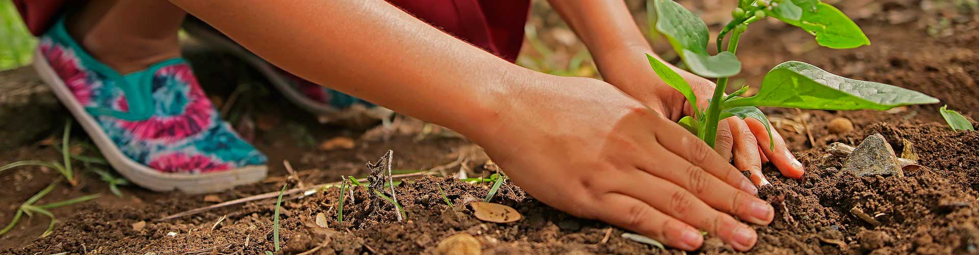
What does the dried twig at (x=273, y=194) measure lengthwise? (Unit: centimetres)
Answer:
Approximately 17.5 centimetres
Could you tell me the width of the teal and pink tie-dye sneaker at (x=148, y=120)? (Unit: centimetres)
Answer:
Approximately 8.7 centimetres
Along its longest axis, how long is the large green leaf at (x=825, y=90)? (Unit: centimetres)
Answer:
Approximately 9.4 centimetres
